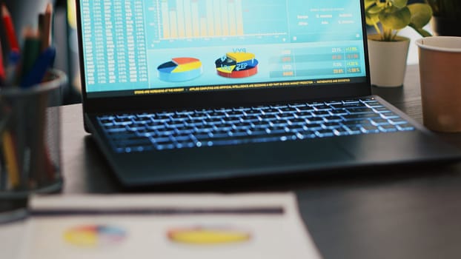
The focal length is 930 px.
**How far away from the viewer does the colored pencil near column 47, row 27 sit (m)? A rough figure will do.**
About 0.77 m.

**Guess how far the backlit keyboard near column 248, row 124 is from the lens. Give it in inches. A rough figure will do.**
It's 35 in away.

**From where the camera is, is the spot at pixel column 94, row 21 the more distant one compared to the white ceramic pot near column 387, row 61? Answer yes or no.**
No.

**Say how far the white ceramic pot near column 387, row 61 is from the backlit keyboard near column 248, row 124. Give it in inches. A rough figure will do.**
Roughly 11 in in a straight line.

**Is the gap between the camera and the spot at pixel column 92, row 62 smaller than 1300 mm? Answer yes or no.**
Yes.

